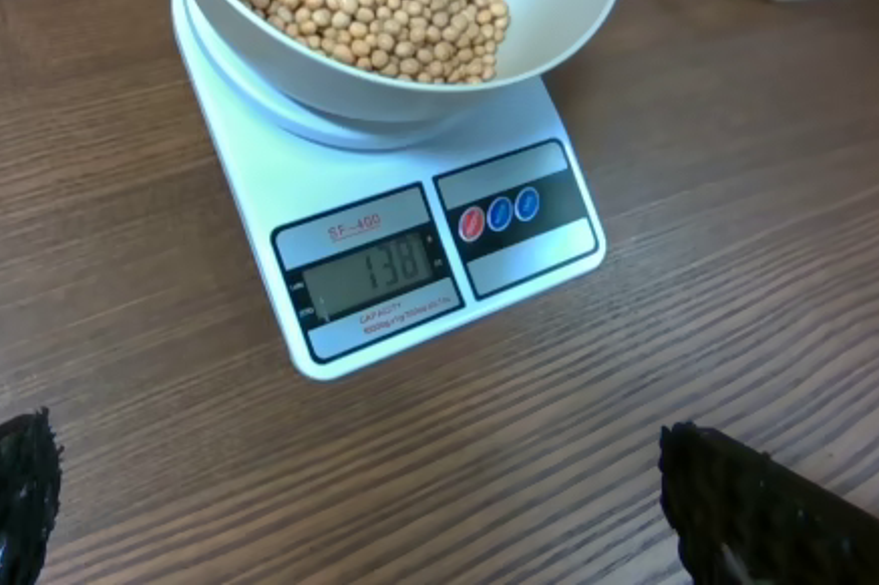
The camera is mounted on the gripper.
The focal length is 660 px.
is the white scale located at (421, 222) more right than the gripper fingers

yes

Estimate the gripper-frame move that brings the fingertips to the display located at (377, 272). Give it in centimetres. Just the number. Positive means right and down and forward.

(0.1, 6.0, 15.6)

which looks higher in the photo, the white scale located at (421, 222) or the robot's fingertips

the white scale located at (421, 222)

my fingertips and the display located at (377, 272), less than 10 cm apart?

no

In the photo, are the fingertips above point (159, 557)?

yes

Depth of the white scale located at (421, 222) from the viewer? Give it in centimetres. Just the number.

27.1

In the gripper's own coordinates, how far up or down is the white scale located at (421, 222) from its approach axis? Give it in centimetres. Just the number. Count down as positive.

4.6

